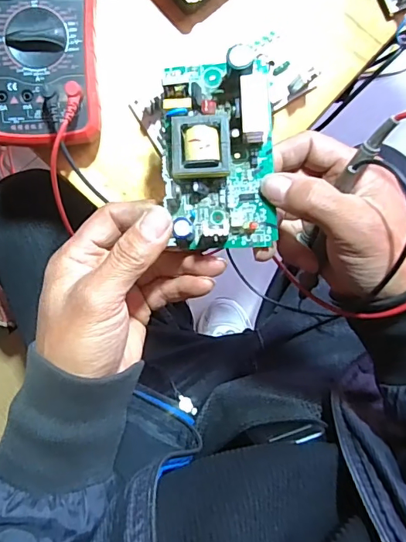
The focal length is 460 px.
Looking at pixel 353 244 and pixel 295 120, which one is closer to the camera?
pixel 353 244

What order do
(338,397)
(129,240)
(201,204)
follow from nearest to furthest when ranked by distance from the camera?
(129,240) < (201,204) < (338,397)

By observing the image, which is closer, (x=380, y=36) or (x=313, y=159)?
(x=313, y=159)

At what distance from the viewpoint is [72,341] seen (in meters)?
0.26

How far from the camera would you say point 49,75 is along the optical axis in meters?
0.33

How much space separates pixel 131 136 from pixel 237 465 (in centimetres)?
25.9

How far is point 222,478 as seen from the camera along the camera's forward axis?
0.32 metres

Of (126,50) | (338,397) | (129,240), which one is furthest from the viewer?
(338,397)

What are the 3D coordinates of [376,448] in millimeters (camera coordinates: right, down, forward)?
(116, 118, 338)

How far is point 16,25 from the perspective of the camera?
1.044ft

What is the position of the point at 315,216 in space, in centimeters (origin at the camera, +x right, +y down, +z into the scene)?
(6.5, -3.2, 27.1)

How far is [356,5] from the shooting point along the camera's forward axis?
15.52 inches

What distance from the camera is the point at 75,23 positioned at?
32.3 cm

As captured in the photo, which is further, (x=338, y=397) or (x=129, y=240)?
(x=338, y=397)

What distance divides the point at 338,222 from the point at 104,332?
0.15 m

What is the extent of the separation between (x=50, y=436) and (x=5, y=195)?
26.9cm

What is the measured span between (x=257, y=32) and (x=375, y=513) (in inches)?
13.89

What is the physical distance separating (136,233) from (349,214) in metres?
0.12

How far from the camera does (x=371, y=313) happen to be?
0.30 meters

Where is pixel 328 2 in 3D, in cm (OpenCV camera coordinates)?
(11.0, -23.5, 39.3)

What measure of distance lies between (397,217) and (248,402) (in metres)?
0.22

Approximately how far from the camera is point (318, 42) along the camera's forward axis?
0.39 meters

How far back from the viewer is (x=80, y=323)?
256 mm
